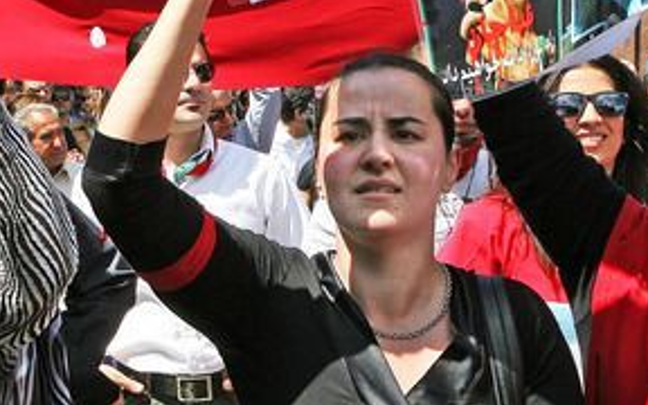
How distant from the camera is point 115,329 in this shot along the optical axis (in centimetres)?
437

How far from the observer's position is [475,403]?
9.01 ft

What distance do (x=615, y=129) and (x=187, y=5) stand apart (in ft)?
6.74

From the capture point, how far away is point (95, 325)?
4.33 meters

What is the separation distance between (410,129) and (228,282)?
421 mm

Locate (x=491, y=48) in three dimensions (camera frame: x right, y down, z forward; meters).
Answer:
(0.34, -0.31, 3.36)

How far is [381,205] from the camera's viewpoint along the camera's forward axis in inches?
111

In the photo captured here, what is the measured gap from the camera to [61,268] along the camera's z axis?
113 inches

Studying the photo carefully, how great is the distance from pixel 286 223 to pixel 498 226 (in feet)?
6.17

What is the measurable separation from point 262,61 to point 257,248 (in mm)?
2673

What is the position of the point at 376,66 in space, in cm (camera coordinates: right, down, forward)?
(9, -24, 293)

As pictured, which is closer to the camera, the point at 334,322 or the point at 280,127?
the point at 334,322

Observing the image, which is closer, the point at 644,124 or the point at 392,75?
the point at 392,75

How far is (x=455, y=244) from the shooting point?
12.6 ft

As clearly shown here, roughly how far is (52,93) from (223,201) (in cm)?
1960

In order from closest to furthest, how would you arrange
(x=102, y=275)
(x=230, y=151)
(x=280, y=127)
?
(x=102, y=275) → (x=230, y=151) → (x=280, y=127)

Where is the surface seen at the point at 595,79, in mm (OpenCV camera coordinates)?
(723, -328, 4471)

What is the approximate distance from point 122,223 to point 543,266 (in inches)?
51.9

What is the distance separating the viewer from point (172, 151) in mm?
5479

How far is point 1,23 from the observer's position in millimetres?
5355

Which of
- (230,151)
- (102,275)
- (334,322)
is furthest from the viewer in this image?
(230,151)

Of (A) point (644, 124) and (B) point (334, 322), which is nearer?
(B) point (334, 322)

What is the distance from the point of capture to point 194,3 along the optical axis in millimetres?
2655
